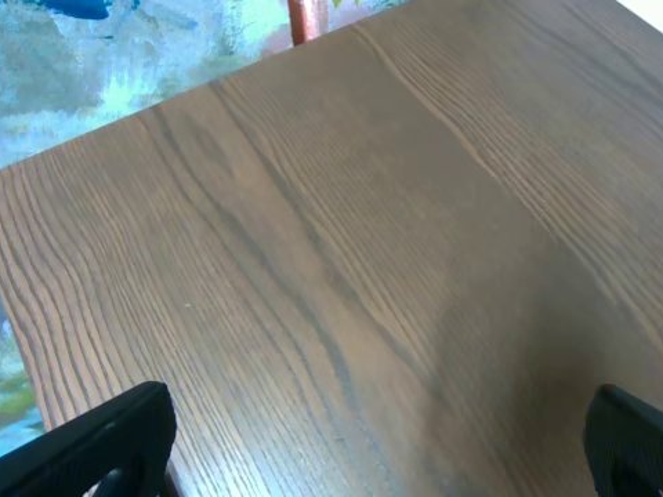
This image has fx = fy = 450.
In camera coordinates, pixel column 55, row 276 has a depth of 43.3cm.
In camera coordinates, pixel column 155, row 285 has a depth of 42.2cm.
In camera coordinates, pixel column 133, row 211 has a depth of 46.1cm.
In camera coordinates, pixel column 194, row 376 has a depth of 38.0cm.
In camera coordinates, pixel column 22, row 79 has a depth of 47.8cm.
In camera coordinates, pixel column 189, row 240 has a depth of 44.1cm.
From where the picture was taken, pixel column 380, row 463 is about 33.8cm away.
